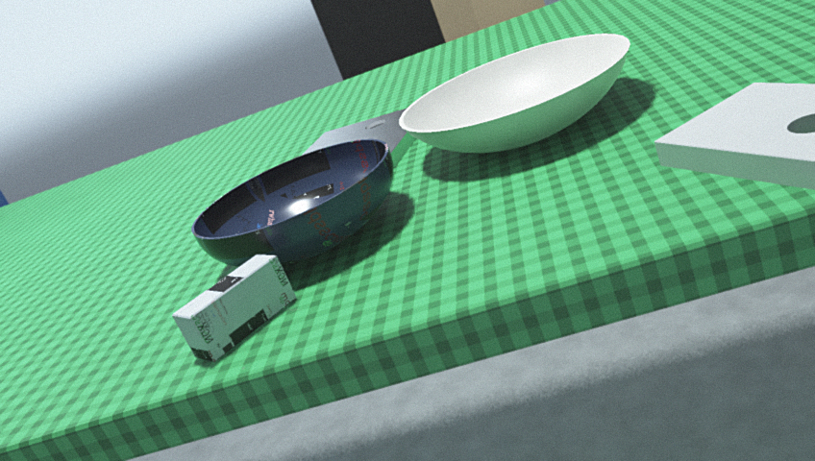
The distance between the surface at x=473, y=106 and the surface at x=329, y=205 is 231 mm.
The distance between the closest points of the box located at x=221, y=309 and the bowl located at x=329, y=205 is 7 mm.
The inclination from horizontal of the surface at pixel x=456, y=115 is 38°.
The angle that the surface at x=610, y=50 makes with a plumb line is 35°.
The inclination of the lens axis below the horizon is 21°.
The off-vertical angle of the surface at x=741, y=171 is 0°.
